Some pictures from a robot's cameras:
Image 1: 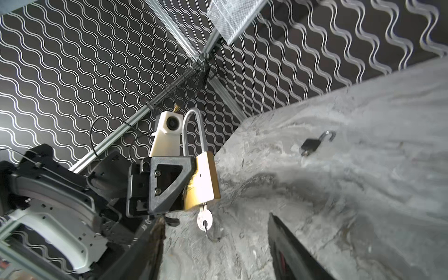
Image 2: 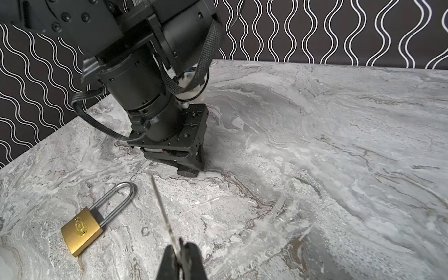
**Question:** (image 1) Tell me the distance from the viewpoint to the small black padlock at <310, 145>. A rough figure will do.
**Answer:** 354 millimeters

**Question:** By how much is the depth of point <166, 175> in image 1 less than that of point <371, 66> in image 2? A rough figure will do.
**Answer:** 266 millimeters

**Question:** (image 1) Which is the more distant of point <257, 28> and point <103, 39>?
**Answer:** point <103, 39>

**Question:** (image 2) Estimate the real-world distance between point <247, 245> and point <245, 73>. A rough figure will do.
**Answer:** 398 millimeters

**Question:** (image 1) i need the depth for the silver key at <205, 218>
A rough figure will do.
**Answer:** 153 millimeters

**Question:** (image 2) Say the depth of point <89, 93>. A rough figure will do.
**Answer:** 205 millimeters

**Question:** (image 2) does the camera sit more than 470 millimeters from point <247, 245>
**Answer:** no

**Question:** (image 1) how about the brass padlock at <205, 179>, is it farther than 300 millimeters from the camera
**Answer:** no

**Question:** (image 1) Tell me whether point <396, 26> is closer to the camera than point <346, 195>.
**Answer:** no

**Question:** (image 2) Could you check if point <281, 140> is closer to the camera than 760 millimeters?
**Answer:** yes

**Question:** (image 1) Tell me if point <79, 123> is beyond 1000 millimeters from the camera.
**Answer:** no

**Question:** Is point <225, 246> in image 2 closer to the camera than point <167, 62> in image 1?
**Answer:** yes

